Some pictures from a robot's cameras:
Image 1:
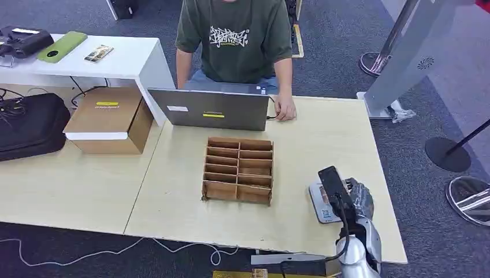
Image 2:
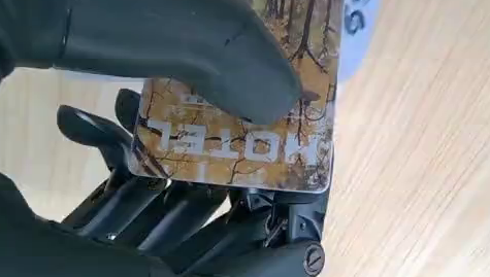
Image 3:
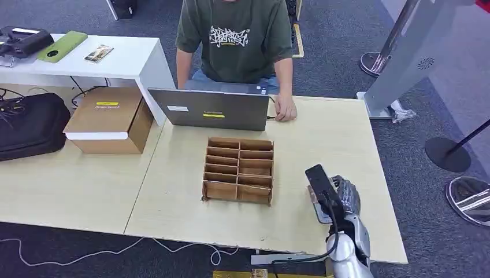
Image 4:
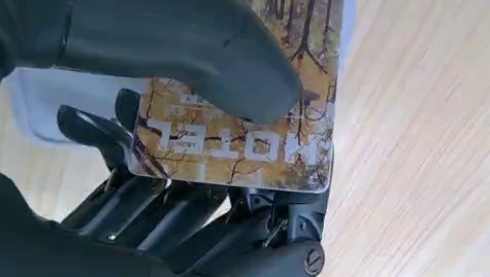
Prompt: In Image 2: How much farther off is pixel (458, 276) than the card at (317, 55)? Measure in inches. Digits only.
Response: 7.5

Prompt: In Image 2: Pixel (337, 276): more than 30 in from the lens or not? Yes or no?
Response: no

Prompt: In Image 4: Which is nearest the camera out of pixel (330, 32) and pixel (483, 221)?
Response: pixel (330, 32)

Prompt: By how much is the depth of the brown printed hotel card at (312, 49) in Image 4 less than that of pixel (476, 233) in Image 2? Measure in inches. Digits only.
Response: 6.5

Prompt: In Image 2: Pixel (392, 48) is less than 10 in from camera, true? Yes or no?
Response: yes

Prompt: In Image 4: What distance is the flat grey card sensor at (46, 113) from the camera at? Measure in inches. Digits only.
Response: 8.4

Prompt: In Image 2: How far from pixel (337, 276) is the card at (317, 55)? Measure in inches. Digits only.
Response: 8.4

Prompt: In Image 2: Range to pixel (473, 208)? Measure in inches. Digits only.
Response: 10.8

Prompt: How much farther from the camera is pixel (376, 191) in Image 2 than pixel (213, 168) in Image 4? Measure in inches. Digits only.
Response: 5.5

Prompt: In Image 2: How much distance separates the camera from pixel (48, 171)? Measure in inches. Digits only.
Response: 9.7

